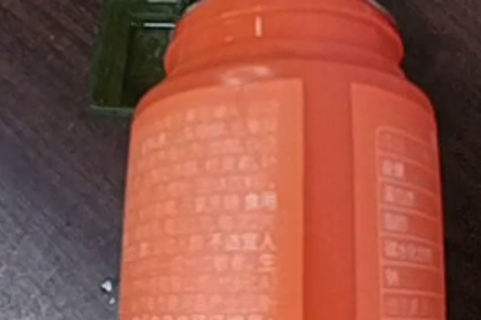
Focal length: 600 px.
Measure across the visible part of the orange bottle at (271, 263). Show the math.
Physical size ≈ 4.7 cm
Opposite edges: (122, 263), (442, 263)
Size in pixels = 442 - 122 = 320 px
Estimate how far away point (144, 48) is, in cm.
19.0
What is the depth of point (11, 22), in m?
0.21
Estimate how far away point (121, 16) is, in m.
0.19
